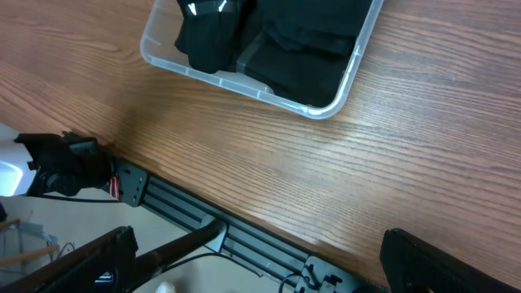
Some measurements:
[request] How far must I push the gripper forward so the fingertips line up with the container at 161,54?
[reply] 12.3 inches
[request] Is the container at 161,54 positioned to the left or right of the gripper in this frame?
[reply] left
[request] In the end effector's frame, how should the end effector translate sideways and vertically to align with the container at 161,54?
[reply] left 5.4 inches, up 1.4 inches
